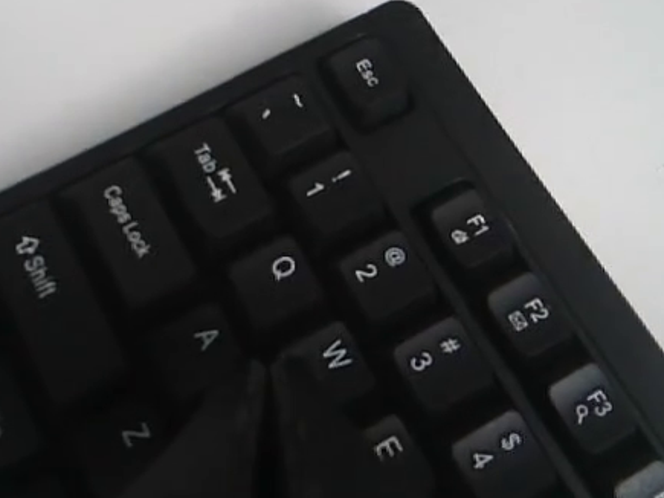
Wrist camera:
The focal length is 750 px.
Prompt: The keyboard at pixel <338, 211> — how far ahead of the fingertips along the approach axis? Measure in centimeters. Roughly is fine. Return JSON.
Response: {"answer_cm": 4}

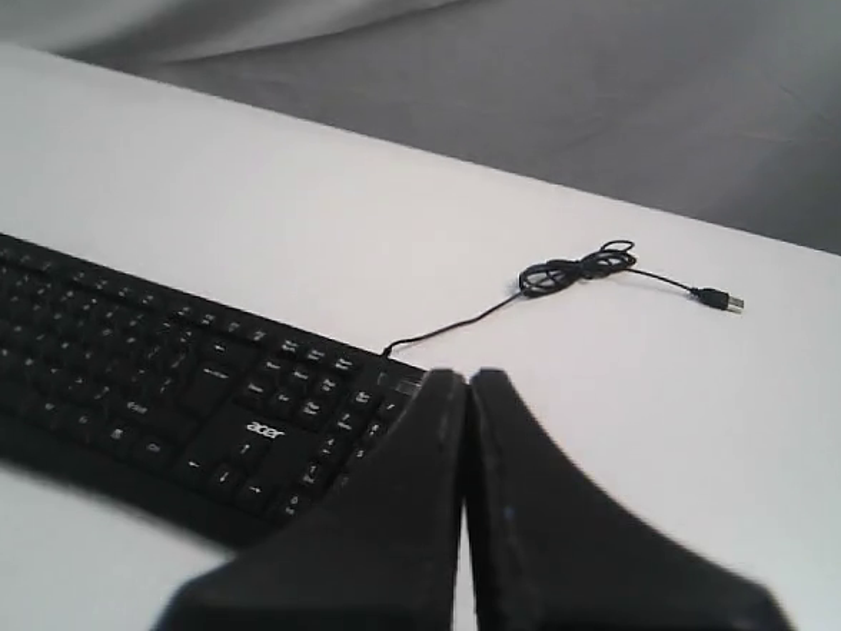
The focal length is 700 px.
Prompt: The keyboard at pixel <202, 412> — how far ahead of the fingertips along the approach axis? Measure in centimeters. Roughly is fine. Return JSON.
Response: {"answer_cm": 25}

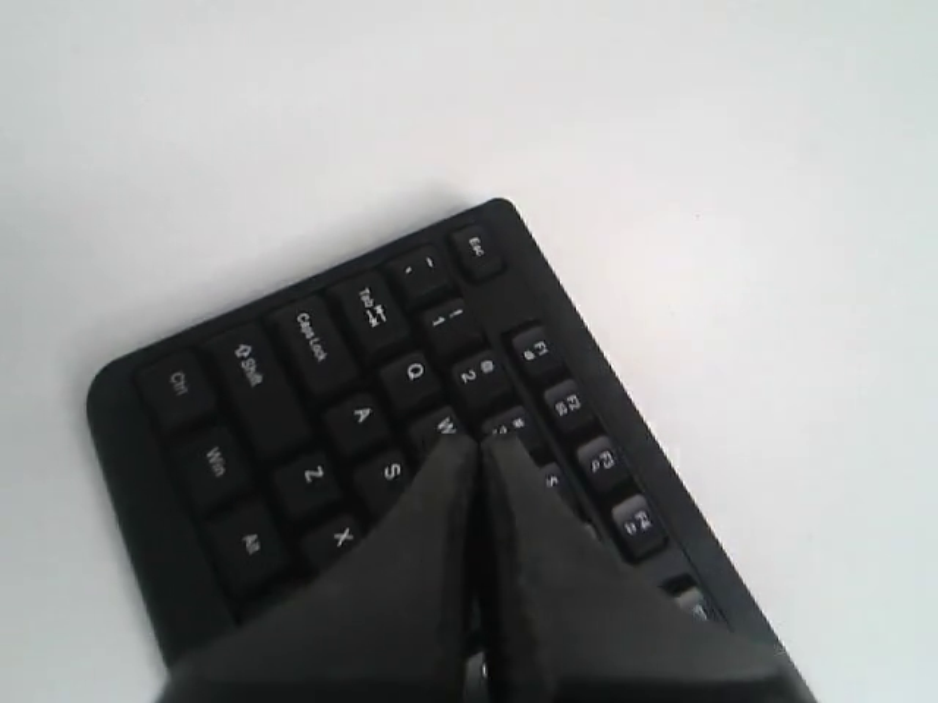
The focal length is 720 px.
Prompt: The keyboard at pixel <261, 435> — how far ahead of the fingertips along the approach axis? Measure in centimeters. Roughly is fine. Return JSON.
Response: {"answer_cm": 7}

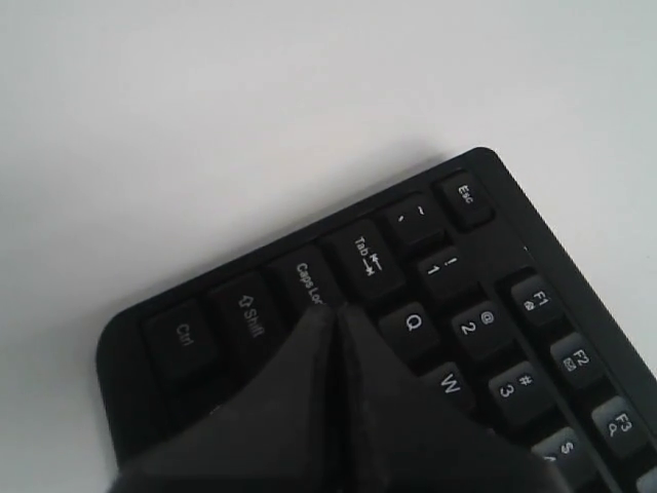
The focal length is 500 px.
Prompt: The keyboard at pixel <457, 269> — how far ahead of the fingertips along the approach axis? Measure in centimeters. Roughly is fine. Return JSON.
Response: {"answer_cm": 4}

